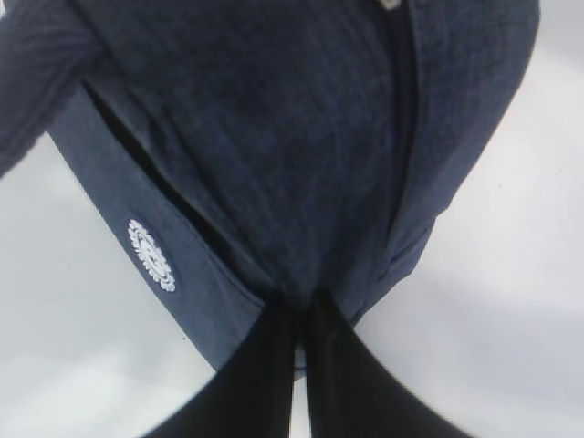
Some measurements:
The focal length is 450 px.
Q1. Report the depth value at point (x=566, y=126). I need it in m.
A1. 0.300 m

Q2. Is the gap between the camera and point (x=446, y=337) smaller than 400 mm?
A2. yes

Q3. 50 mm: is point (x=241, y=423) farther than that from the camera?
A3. yes

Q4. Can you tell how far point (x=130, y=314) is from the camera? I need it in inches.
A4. 8.1 in

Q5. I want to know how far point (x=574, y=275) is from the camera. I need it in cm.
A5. 24.0 cm

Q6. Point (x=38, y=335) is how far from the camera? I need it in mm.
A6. 197 mm

